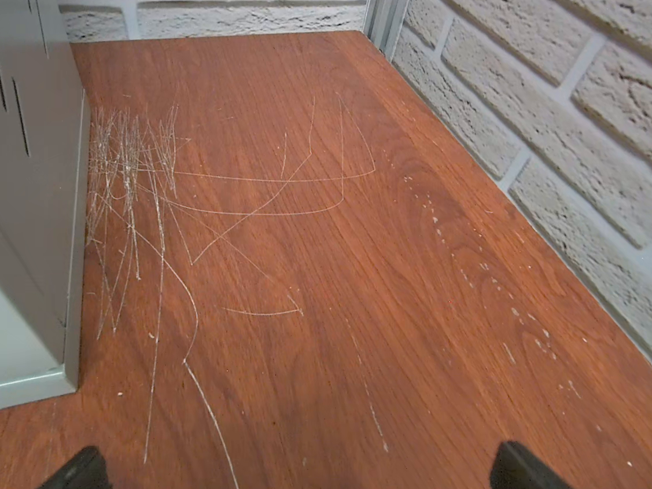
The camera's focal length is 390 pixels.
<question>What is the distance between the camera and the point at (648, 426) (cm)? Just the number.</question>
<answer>22.1</answer>
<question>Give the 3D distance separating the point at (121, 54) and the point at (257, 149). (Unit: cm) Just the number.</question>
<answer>17.2</answer>
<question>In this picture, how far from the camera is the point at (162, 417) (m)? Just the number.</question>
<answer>0.175</answer>
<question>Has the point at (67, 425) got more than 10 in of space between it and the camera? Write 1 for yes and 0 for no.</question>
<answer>0</answer>
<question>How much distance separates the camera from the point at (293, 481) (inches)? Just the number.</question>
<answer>6.7</answer>
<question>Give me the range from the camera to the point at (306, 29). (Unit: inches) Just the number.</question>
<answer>18.3</answer>
